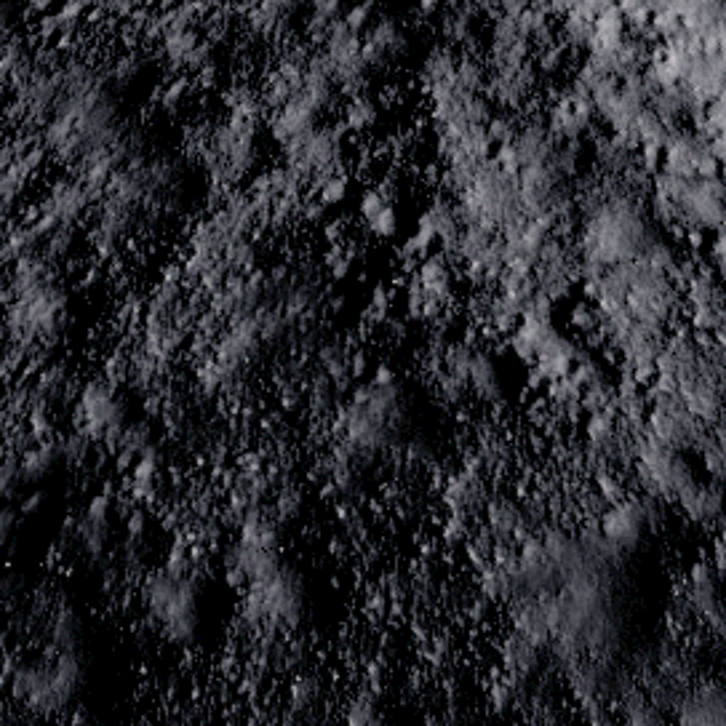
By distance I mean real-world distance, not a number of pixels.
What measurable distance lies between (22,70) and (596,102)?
305 inches

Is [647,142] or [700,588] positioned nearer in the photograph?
[700,588]

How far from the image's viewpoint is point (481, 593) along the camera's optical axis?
8483 millimetres

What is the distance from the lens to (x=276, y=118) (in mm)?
11212

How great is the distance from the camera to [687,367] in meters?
10.4

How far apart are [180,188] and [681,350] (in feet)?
19.9

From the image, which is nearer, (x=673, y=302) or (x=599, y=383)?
(x=599, y=383)

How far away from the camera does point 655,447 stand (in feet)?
31.9

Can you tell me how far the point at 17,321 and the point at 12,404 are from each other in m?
1.04

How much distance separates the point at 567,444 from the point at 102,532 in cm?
489

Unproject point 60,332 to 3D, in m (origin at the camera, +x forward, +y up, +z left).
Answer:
(9.06, 0.35, 3.39)

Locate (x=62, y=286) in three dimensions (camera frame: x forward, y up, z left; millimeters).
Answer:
(9342, 881, 3457)

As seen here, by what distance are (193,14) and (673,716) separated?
10.2 m

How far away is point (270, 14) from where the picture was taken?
482 inches

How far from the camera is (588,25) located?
13.4 meters

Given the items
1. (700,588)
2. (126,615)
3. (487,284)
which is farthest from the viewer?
(487,284)

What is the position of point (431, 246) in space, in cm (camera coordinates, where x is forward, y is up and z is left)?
(1059, 138, -72)

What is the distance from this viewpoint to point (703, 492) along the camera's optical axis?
31.3 feet

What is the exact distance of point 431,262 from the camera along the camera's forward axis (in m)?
10.5

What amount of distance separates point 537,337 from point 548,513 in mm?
2127

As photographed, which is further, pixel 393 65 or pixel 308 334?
pixel 393 65

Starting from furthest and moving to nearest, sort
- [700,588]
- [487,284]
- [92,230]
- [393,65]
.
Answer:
[393,65] > [487,284] > [92,230] > [700,588]

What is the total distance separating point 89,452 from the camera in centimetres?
844
